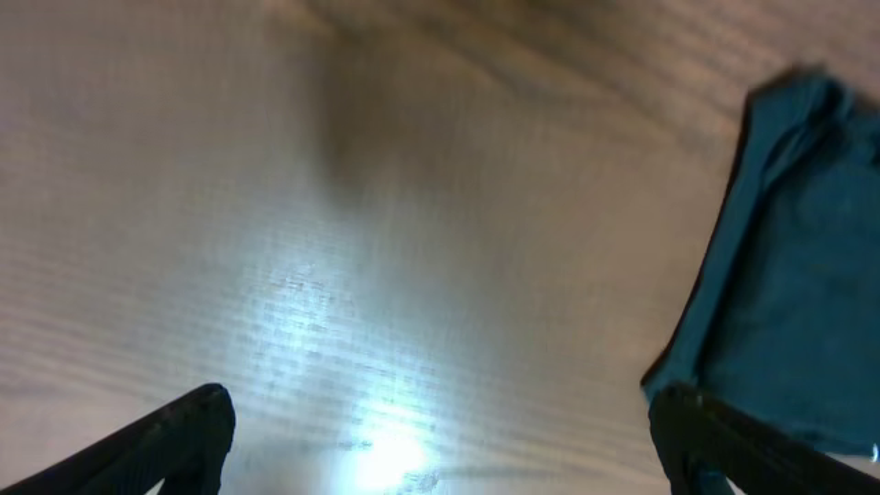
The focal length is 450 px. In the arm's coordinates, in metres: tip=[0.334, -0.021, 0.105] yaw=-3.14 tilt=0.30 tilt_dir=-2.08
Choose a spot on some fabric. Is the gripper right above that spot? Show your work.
Fabric: at (774, 345)
Spot straight below the gripper: (404, 271)
Error right in the picture ≈ 0.203 m
Error up in the picture ≈ -0.046 m
Picture right, in the arm's axes = (cos(yaw), sin(yaw)) = (cos(-3.14), sin(-3.14)) = (-1.000, -0.002)
Picture up, in the arm's axes = (-sin(yaw), cos(yaw)) = (0.002, -1.000)
Move = error right · picture right + error up · picture up = 0.203 · (-1.000, -0.002) + (-0.046) · (0.002, -1.000) = (-0.203, 0.046) m
Goal = tip + move = (0.334, -0.021) + (-0.203, 0.046) = (0.131, 0.025) m
Distance to move = √((-0.203)² + 0.046²) = 0.208 m
Lined up (within 0.02 m)? 0.208 ≥ 0.02, so no
